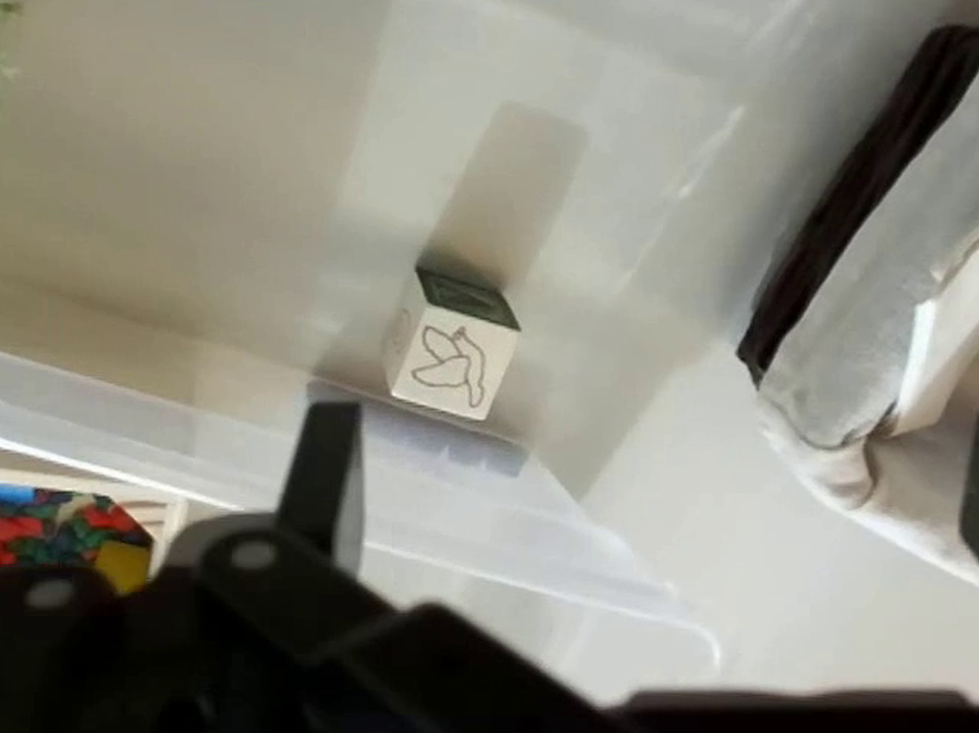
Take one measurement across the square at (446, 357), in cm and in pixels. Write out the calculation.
Physical size ≈ 3.9 cm
Edges: (431, 406), (470, 283)
Size in pixels = √((470 − 431)² + (406 − 283)²) = 129 px
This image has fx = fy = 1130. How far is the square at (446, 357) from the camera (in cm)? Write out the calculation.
Depth = focal length × physical size / size in pixels = 1130 × 3.9 / 129 = 34.2 cm
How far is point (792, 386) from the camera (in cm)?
30.3
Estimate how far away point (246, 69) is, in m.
0.31
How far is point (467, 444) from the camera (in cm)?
35.9
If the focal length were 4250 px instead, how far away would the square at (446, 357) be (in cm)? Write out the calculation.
Depth = focal length × physical size / size in pixels = 4250 × 3.9 / 129 = 128.5 cm
